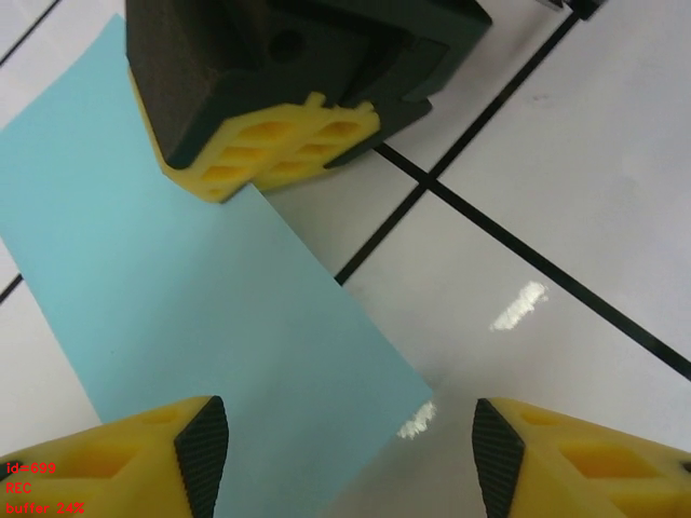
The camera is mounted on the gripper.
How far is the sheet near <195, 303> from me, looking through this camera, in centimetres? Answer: 14.1cm
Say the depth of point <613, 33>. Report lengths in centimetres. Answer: 12.8cm
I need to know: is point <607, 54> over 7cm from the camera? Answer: Yes
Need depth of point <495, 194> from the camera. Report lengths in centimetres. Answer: 12.6cm
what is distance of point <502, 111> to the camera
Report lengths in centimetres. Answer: 13.2cm
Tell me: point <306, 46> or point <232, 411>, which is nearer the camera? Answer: Point <306, 46>
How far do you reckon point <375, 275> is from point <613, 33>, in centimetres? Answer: 10.3cm
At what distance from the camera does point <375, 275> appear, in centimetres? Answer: 13.0cm
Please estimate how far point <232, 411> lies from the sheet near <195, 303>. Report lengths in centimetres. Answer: 3.7cm
